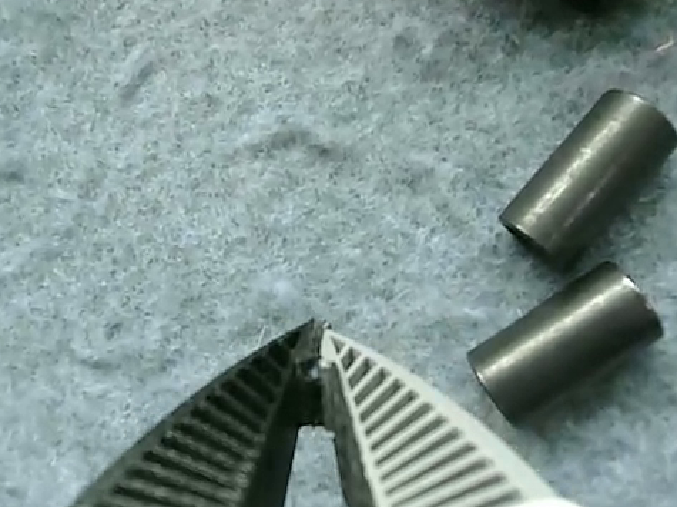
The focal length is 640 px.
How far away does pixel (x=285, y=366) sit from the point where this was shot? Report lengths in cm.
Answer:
11.6 centimetres.
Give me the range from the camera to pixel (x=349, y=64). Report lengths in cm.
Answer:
15.4 centimetres.
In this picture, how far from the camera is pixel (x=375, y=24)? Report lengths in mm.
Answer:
153 millimetres.
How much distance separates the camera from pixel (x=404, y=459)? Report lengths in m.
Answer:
0.089 metres.
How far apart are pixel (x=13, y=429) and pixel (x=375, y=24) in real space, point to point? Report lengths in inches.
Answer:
5.4 inches.
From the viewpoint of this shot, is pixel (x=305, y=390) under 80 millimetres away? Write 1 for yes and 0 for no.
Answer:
0
